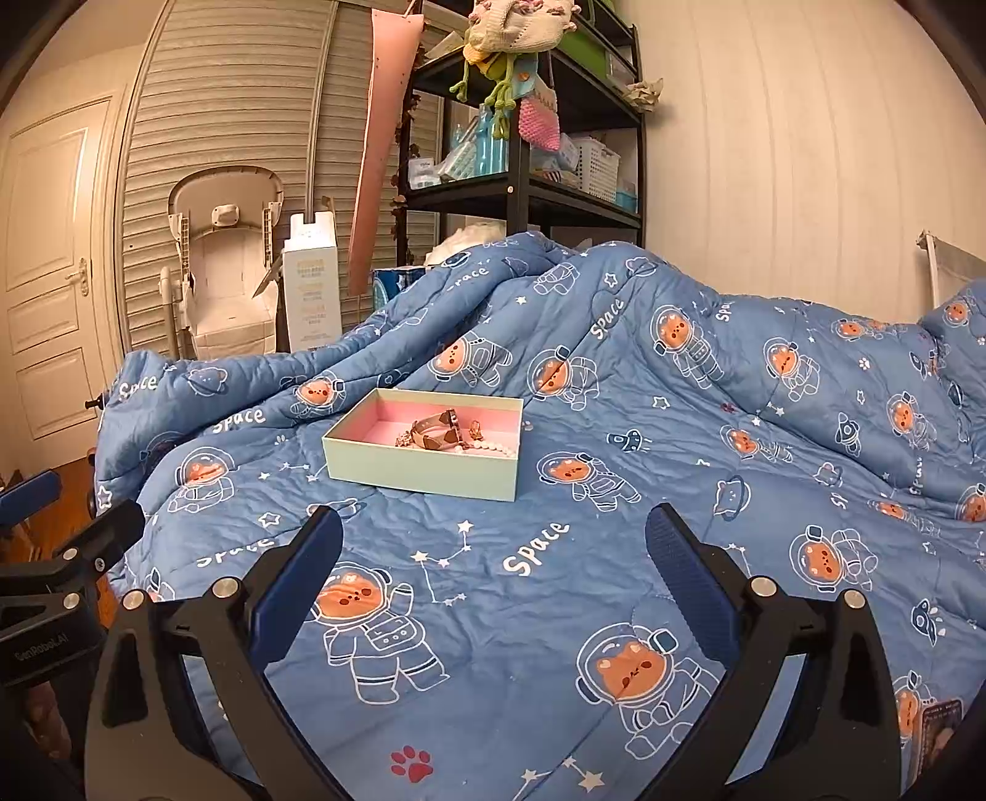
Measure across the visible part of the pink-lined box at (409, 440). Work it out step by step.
True size ≈ 22.2 cm
Endpoints: (326, 433), (518, 450)
Apparent size = √((518 - 326)² + (450 - 433)²) = 193 px
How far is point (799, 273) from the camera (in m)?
0.933
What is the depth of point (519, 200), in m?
0.776
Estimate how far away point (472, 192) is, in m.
0.863
